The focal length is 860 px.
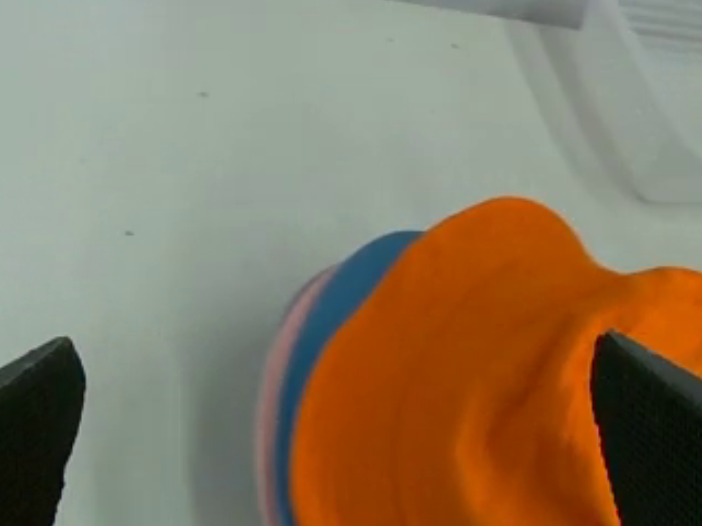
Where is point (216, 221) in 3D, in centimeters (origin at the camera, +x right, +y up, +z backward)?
(-9.6, 3.0, -61.6)

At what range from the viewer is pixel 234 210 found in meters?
0.63

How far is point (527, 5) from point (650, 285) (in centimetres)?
62.5

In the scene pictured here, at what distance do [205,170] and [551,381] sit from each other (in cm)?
39.3

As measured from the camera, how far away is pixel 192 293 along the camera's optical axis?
0.58 meters

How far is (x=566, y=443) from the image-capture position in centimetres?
29.9

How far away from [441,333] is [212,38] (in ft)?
1.48

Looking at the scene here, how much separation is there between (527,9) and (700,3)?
18.2cm

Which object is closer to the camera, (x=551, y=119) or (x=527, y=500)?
(x=527, y=500)

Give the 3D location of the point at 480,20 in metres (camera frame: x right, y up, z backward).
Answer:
(0.131, 0.244, -0.864)

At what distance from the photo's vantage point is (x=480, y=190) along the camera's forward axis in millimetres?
727

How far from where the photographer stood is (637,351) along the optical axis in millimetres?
135

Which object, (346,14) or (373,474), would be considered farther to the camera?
(346,14)

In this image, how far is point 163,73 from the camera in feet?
2.23

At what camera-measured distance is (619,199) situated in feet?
2.57

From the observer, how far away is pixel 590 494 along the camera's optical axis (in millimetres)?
295

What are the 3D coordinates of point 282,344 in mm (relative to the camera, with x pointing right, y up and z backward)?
(-33, -40, -421)

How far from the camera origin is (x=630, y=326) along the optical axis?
1.031ft

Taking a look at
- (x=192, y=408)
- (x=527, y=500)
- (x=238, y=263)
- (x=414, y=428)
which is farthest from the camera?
(x=238, y=263)

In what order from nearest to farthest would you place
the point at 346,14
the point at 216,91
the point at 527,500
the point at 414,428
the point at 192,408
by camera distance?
1. the point at 527,500
2. the point at 414,428
3. the point at 192,408
4. the point at 216,91
5. the point at 346,14

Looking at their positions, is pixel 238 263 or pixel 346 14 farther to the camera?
pixel 346 14

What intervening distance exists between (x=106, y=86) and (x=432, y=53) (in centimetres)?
31.2

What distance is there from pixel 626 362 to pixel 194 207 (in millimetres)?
511
